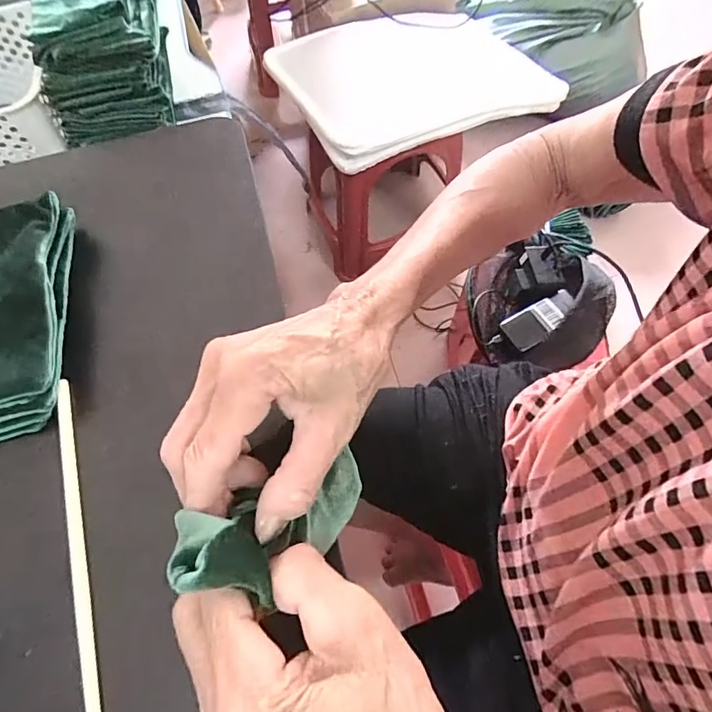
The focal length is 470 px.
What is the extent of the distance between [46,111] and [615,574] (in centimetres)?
64.0

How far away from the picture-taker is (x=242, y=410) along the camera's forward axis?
19.5 centimetres

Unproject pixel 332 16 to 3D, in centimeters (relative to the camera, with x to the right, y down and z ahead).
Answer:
(-5.6, -76.5, 94.9)

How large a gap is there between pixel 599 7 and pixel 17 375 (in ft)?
5.386

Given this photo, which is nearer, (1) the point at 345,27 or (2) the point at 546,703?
(2) the point at 546,703

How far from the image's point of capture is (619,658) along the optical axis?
0.315 meters

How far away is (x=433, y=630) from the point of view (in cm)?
48.0

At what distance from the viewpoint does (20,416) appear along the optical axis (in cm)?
29.4

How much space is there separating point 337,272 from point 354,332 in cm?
103.3

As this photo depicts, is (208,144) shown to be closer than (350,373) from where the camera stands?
No

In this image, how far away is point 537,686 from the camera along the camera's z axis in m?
0.370

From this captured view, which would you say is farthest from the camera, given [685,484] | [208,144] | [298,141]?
[298,141]

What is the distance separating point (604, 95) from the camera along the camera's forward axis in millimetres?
1267

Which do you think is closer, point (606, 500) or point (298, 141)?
point (606, 500)

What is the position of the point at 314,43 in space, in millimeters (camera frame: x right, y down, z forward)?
(-96, -705, 955)

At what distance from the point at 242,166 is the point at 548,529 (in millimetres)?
387

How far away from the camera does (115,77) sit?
0.436m

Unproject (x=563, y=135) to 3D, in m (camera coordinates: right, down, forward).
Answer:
(0.142, -0.154, 0.313)

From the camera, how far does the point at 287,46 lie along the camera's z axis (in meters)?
0.924

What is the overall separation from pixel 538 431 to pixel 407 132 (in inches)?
49.54

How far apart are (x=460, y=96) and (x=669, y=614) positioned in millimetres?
1362

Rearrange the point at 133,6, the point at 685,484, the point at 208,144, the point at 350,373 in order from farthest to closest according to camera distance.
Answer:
1. the point at 133,6
2. the point at 208,144
3. the point at 685,484
4. the point at 350,373

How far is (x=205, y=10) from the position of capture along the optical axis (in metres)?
1.897
